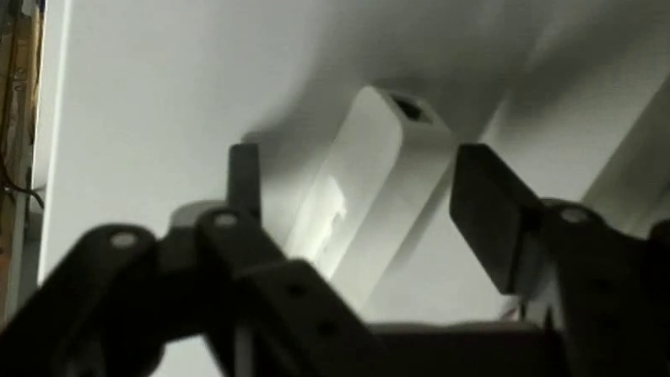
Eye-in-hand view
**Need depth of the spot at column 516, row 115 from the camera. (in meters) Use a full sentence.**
The camera is separated from the spot at column 516, row 115 by 0.187 m.

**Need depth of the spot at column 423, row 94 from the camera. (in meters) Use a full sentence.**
The camera is separated from the spot at column 423, row 94 by 0.172 m.

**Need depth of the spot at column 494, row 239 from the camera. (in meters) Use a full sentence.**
The camera is separated from the spot at column 494, row 239 by 0.147 m.

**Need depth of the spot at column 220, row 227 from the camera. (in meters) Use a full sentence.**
The camera is separated from the spot at column 220, row 227 by 0.120 m.

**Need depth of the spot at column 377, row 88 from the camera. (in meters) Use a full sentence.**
The camera is separated from the spot at column 377, row 88 by 0.163 m.

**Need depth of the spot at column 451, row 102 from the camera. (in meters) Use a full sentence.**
The camera is separated from the spot at column 451, row 102 by 0.176 m.

